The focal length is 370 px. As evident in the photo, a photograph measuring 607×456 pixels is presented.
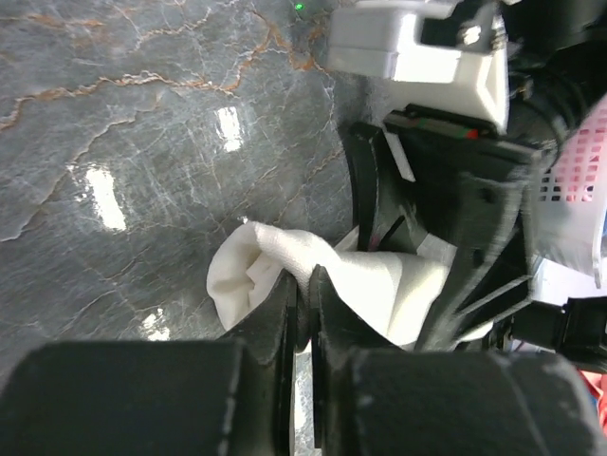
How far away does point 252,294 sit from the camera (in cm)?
15.4

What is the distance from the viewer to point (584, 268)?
454mm

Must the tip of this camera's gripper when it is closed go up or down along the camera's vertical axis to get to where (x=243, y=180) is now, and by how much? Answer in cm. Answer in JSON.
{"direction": "up", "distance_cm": 4.0}

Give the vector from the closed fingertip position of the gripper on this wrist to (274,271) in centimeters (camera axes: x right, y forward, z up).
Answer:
(-1.2, -0.1, 0.2)

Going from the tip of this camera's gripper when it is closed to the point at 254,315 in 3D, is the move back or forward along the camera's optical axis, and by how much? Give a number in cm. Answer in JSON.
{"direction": "back", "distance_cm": 5.5}

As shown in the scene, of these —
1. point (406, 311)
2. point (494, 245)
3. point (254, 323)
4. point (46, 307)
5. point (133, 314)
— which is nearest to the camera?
point (254, 323)

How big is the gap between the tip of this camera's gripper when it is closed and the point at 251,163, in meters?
0.055

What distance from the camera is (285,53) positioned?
16.9 cm

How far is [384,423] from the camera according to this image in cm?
3.0

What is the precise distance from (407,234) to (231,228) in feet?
0.372

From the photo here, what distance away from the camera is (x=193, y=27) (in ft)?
0.442

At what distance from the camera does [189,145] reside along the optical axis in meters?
0.140

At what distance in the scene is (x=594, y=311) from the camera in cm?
45.6

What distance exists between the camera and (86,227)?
118 millimetres

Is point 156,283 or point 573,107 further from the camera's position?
point 573,107

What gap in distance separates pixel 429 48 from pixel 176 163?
0.098 m

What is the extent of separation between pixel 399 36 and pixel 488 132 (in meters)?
0.059

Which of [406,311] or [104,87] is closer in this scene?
[104,87]

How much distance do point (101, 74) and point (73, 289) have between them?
68mm

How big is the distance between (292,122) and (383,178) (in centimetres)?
5.8

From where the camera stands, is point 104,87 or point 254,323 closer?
point 254,323

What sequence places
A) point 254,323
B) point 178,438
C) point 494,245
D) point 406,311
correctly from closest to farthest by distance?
point 178,438 < point 254,323 < point 494,245 < point 406,311

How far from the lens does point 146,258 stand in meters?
0.134

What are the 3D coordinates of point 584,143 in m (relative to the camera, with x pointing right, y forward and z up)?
(0.287, 0.383, 0.089)

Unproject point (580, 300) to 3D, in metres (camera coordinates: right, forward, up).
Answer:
(0.353, 0.477, -0.092)

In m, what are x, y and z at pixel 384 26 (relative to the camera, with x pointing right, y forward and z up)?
(0.025, 0.124, 0.068)

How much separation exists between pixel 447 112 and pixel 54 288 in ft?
0.540
